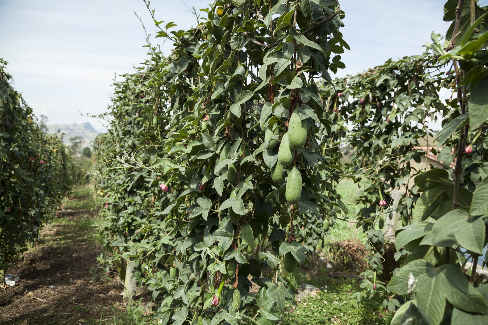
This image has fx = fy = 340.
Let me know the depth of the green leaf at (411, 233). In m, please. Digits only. 0.554
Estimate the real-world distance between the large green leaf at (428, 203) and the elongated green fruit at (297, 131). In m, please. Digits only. 0.292
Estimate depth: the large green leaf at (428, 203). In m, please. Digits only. 0.609
